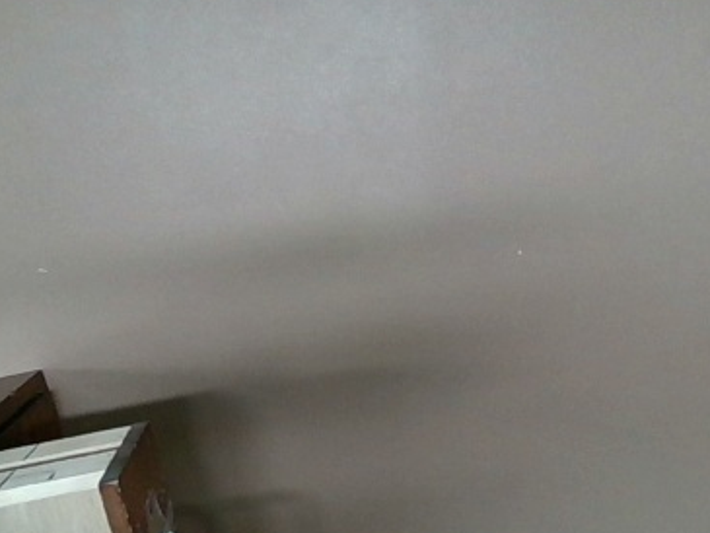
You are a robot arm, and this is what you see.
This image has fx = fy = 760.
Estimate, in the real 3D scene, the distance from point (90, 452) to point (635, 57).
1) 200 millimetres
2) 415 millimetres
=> 2) 415 millimetres
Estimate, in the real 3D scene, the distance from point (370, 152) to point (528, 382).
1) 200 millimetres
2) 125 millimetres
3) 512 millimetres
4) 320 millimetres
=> 1) 200 millimetres
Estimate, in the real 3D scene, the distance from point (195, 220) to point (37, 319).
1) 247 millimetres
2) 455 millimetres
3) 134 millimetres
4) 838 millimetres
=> 3) 134 millimetres
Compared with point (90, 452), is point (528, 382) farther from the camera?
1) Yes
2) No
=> 1) Yes
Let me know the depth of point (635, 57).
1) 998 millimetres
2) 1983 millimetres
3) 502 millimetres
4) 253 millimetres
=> 3) 502 millimetres
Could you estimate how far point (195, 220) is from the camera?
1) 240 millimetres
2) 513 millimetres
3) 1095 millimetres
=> 2) 513 millimetres
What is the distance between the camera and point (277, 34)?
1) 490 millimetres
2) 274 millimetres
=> 1) 490 millimetres
